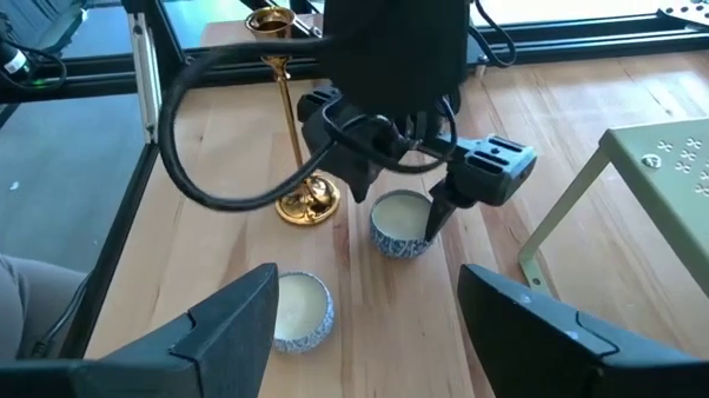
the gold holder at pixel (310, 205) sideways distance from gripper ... left: 4.1 cm
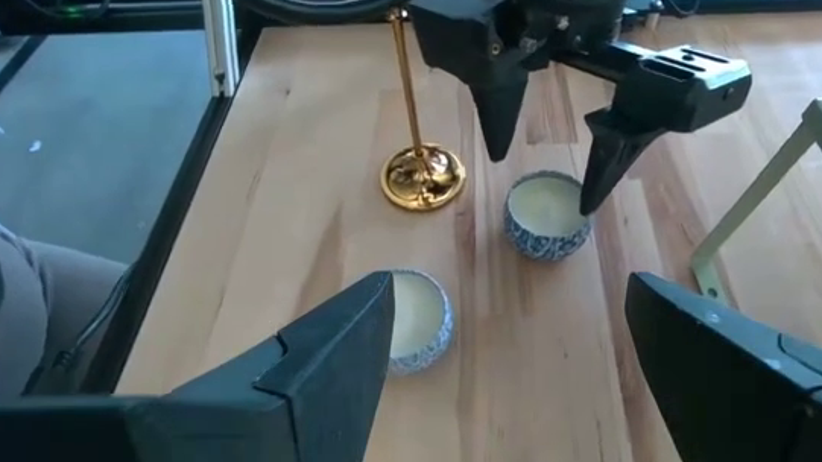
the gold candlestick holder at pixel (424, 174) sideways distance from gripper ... left: 5.0 cm
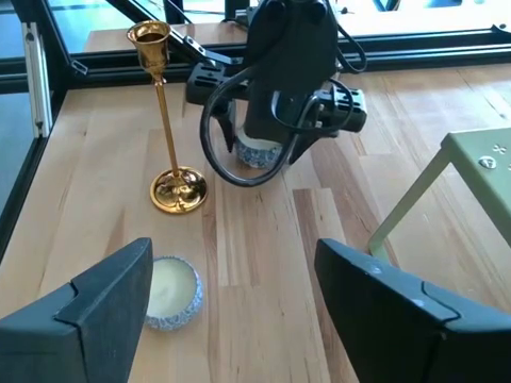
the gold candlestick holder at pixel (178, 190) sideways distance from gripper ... left: 4.5 cm
